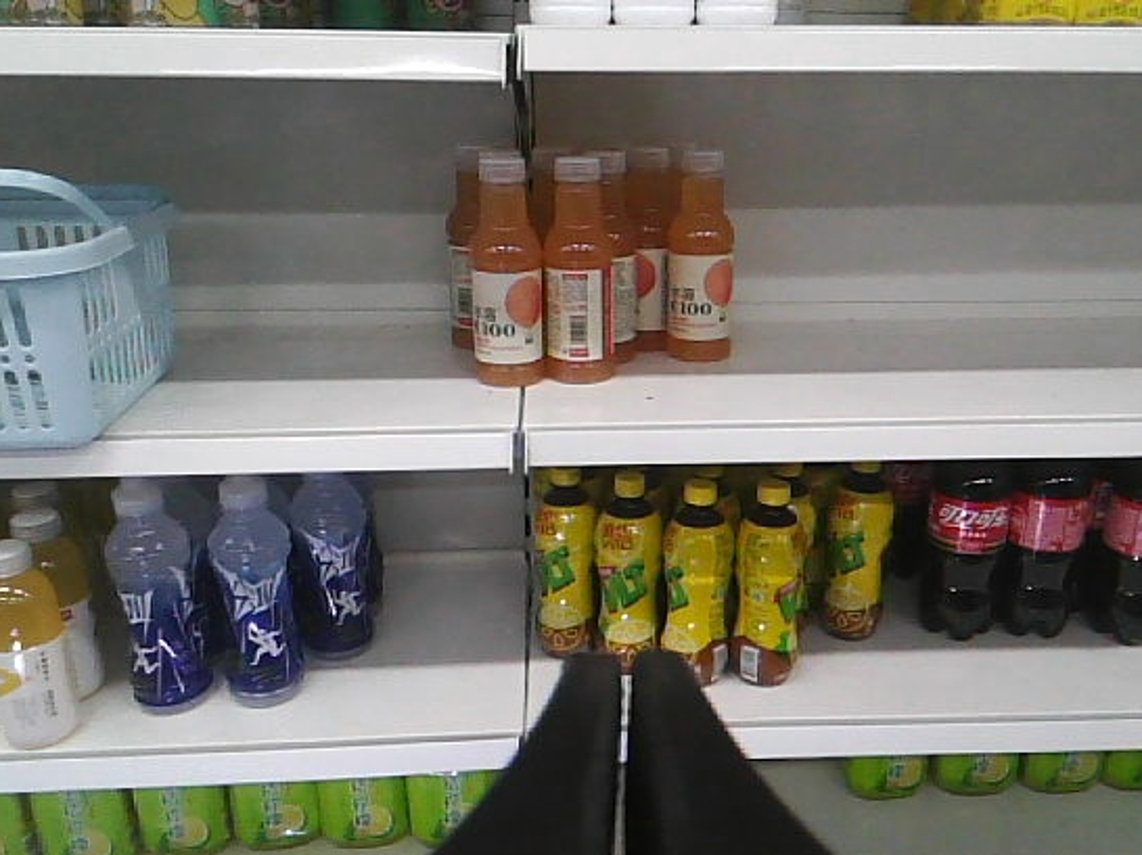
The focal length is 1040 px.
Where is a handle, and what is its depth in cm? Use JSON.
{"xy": [26, 182], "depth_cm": 70.9}
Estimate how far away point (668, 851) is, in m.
0.08
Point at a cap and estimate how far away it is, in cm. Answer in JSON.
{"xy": [3, 559], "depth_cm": 87.7}
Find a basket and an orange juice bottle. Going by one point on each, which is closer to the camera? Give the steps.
Basket: pixel (67, 318), depth ≈ 75.2 cm
Orange juice bottle: pixel (699, 230), depth ≈ 98.3 cm
Compare the depths: 75.2 < 98.3
Closer: basket
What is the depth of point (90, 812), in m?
1.10
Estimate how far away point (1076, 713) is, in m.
0.99
